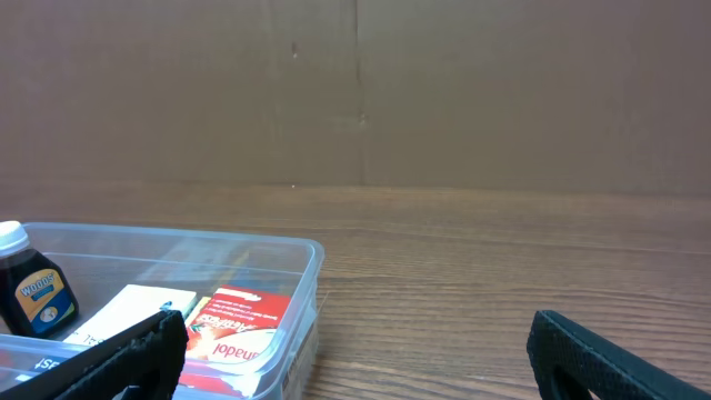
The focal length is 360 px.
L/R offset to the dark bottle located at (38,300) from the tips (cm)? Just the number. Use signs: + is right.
-29.2

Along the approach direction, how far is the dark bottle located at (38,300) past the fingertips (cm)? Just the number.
18.8

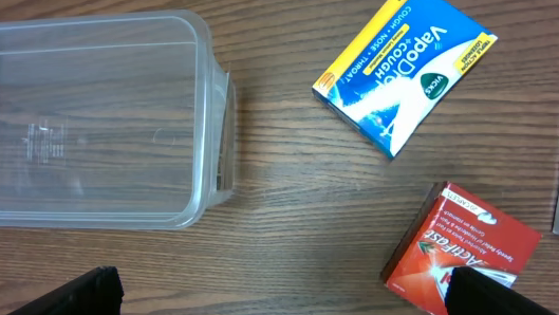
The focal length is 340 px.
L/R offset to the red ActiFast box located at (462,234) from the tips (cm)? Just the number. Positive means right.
+12.4

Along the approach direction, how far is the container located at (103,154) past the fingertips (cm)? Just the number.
21.9

